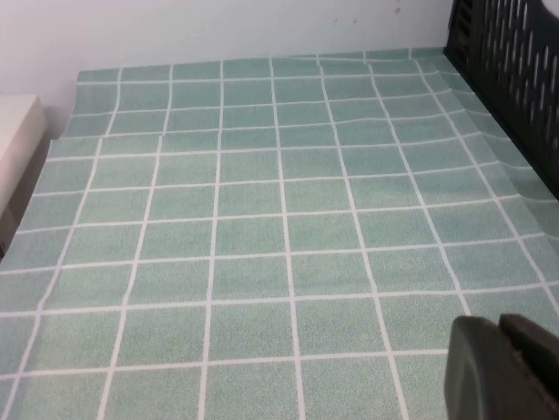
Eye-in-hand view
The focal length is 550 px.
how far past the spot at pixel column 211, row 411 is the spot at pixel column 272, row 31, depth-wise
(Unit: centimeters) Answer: 29.1 centimetres.
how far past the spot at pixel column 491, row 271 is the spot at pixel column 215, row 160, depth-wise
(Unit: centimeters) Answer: 10.1 centimetres.
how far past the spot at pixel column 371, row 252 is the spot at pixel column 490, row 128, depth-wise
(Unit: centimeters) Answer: 11.4 centimetres.
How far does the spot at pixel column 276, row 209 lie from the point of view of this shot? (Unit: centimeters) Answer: 38.2 centimetres.
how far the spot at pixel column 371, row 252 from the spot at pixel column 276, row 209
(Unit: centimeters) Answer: 7.5 centimetres.
